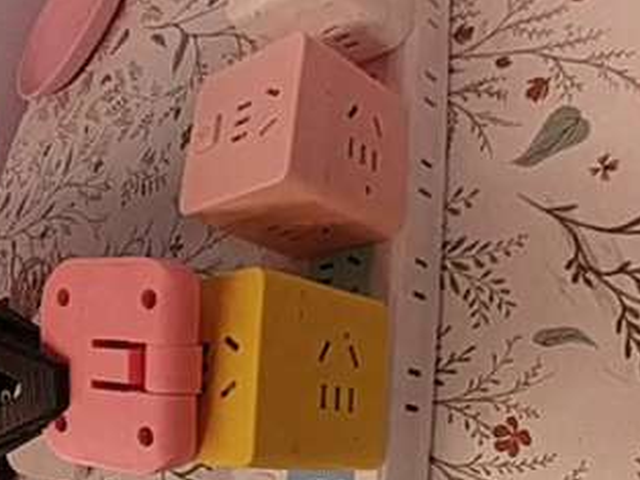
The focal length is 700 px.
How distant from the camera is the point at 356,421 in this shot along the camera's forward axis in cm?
22.3

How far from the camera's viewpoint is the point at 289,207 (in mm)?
236

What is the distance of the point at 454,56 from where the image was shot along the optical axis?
0.307 metres

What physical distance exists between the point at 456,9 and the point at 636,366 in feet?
0.624

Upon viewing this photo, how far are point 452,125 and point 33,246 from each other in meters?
0.433

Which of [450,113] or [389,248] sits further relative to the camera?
[450,113]

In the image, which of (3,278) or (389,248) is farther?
(3,278)

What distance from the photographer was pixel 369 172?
249mm

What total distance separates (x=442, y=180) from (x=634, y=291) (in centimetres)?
9.6

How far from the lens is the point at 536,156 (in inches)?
10.23

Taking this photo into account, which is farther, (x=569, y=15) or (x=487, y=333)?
(x=569, y=15)

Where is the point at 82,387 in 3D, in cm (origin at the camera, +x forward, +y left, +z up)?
(20.5, 7.4, -4.5)

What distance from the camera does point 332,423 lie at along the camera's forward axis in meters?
0.216

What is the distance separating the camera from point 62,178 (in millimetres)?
589

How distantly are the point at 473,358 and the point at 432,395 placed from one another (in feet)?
0.069

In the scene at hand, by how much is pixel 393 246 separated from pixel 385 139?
40 millimetres

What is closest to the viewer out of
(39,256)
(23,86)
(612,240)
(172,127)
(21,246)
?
(612,240)

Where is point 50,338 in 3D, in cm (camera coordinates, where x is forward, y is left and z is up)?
(21.3, 8.7, -3.1)

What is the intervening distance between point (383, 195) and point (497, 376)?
0.078 m

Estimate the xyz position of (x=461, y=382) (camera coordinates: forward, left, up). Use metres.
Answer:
(0.250, -0.052, -0.053)

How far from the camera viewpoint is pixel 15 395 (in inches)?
8.28

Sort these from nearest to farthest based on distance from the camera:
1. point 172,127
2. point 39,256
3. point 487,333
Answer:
1. point 487,333
2. point 172,127
3. point 39,256

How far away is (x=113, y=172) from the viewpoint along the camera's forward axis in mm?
517
